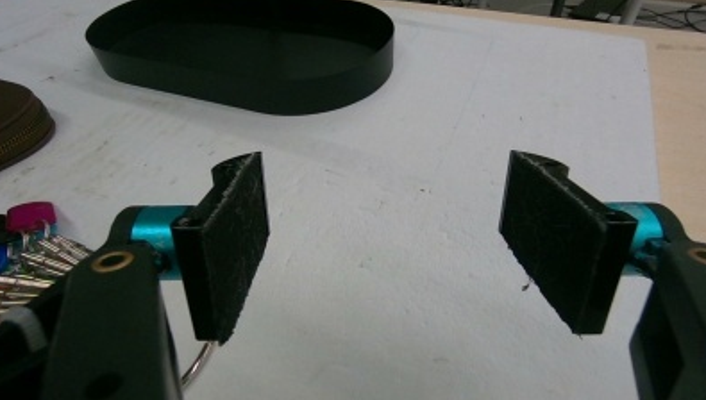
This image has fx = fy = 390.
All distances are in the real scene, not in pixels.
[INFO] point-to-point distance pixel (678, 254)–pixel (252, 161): 9.3 centimeters
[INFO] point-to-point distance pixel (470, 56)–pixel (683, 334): 32.3 centimeters
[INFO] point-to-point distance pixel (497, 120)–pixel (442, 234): 11.5 centimeters
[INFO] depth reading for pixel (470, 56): 34.1 centimeters
